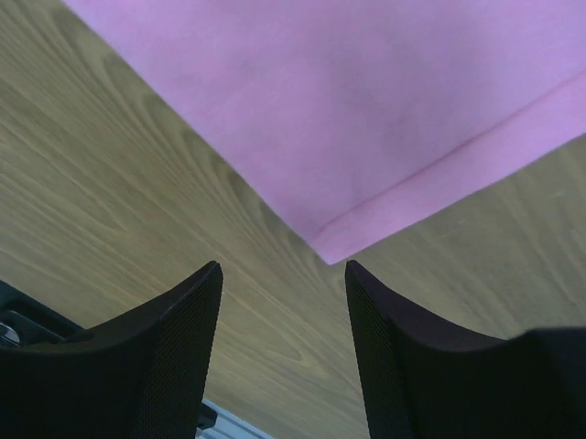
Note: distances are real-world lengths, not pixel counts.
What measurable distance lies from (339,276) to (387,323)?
0.118 metres

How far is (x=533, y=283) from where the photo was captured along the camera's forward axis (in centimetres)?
18.8

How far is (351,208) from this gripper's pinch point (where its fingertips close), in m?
0.046

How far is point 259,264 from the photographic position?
0.201 metres

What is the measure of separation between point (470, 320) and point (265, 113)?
16.8 cm

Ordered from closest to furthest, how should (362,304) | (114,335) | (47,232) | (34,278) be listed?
(114,335) < (362,304) < (47,232) < (34,278)

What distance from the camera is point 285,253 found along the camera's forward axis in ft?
0.636

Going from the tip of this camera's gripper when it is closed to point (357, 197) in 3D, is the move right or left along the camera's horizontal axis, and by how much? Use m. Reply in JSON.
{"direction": "right", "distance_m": 0.034}

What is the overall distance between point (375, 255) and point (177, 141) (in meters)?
0.111

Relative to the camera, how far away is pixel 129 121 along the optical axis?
0.154m

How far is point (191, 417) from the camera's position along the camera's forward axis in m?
0.107

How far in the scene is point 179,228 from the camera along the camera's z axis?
0.625 feet

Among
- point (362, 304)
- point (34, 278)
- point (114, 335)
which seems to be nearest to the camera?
point (114, 335)

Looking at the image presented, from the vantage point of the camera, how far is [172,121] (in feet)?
0.499

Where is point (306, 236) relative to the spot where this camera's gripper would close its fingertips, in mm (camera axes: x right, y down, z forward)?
(11, -12, 35)

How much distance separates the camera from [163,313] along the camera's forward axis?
9.2 cm

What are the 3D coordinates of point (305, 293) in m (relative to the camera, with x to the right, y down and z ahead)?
(0.006, 0.042, 0.212)

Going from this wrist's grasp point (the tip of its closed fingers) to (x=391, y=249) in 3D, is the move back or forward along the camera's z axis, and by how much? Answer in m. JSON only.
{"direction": "forward", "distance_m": 0.035}

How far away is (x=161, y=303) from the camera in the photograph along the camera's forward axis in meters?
0.100

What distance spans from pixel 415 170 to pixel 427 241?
0.138 ft

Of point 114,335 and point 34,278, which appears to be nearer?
point 114,335

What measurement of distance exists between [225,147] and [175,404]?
0.102 meters

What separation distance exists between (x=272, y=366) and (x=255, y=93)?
0.203 m

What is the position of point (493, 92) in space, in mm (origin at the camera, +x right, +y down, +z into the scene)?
(72, -47, 130)

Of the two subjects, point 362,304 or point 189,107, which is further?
point 189,107

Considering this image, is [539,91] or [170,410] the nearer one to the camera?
[170,410]

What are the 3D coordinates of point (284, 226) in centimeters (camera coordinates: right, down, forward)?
(-0.5, 0.2, 18.2)
